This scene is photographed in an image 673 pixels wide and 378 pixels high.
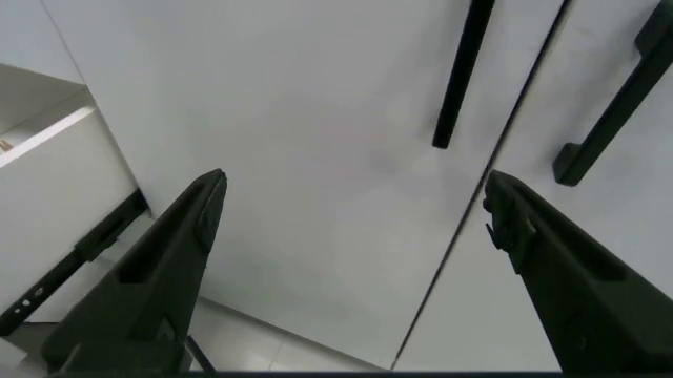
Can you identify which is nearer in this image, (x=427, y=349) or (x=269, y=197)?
(x=269, y=197)

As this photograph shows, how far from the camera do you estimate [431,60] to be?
0.20 m

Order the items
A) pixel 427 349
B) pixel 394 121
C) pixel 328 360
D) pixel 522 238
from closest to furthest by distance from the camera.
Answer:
pixel 522 238
pixel 394 121
pixel 427 349
pixel 328 360

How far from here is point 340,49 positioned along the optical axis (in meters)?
0.21

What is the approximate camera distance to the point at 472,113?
0.21 m

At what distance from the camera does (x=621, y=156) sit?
20.3 cm

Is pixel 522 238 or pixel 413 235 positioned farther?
pixel 413 235

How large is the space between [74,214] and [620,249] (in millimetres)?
542

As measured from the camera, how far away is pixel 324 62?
22.0 cm

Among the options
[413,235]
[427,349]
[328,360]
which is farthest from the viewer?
[328,360]

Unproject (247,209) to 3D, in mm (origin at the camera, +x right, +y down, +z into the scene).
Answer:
(-93, 22, 378)

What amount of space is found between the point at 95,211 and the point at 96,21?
0.837 ft

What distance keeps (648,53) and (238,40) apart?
0.742 feet

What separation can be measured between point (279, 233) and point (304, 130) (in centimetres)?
15.9

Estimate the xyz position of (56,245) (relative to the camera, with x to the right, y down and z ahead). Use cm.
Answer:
(-32.0, 6.4, 39.9)

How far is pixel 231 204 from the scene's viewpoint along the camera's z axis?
38.0 cm

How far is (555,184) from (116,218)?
0.49 metres

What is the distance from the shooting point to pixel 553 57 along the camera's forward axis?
17.8 centimetres

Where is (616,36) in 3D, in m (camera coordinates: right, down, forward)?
(0.136, -0.074, 0.163)

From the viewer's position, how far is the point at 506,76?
0.19 m

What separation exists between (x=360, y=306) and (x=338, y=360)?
0.914 feet

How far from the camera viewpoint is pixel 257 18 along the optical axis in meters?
0.21

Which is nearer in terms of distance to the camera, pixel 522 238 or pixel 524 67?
pixel 522 238
